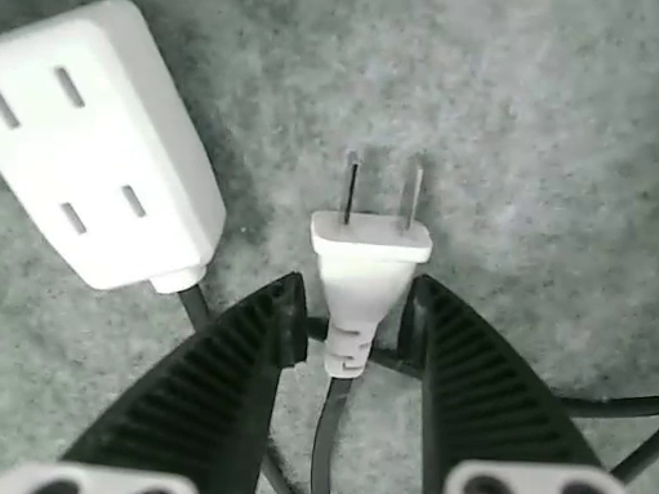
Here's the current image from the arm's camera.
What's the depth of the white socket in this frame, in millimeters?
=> 98
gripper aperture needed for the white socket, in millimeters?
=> 33
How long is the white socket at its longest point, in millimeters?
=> 49
